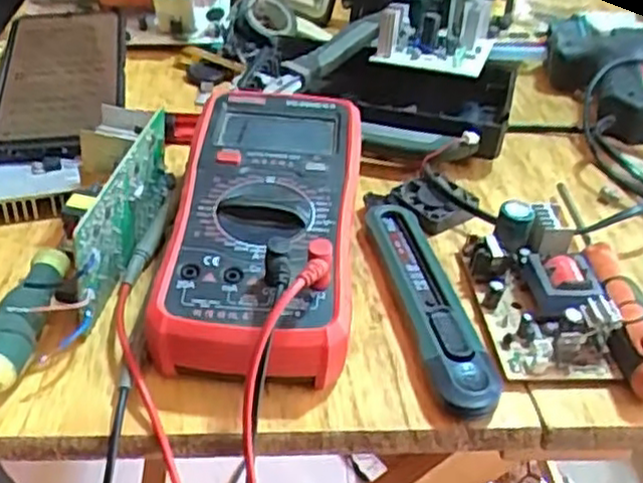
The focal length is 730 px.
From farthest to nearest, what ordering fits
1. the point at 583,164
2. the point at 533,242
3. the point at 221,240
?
the point at 583,164 → the point at 533,242 → the point at 221,240

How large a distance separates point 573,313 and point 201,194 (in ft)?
0.60

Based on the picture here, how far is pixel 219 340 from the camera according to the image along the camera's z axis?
0.984 ft

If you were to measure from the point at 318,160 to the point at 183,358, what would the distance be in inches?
5.21

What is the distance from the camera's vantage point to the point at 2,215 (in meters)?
0.40

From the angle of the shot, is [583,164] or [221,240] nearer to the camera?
[221,240]

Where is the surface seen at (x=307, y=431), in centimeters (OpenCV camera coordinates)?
(-0.6, 8.0, 30.8)

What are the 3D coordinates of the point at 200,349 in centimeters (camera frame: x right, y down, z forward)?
(-5.0, 4.5, 30.3)

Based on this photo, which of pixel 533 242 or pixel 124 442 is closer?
pixel 124 442

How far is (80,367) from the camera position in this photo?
325 mm

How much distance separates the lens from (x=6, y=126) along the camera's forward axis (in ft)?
1.38

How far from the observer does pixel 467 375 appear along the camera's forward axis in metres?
0.31

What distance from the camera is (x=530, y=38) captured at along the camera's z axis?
0.61 m

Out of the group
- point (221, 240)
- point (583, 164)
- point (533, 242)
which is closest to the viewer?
point (221, 240)

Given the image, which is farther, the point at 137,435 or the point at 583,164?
the point at 583,164

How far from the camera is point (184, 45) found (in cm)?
57.6

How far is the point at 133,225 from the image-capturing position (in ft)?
1.23

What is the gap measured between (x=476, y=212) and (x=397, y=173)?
0.07 meters

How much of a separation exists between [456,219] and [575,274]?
0.09m

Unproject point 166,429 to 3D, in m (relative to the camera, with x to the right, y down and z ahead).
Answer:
(-0.064, 0.078, 0.304)

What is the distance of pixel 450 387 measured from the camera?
313 millimetres

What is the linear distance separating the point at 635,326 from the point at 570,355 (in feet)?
0.11
